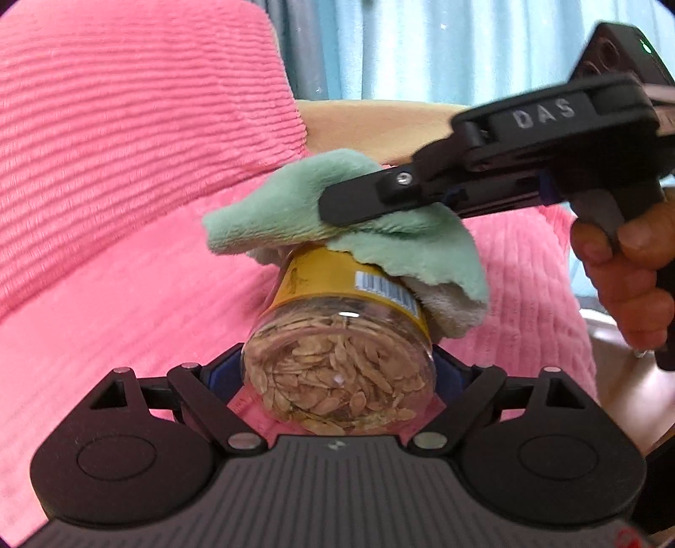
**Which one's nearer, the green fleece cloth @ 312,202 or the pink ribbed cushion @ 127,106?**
Of the green fleece cloth @ 312,202 and the pink ribbed cushion @ 127,106, the one in front from the camera's view is the green fleece cloth.

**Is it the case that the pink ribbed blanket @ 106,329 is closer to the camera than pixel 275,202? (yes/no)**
no

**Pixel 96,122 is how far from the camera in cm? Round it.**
The distance from the camera to pixel 96,122 is 27 cm.

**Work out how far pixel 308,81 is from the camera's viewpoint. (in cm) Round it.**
From where the picture was taken, pixel 308,81 is about 65 cm away.

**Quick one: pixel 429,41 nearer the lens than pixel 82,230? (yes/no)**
no

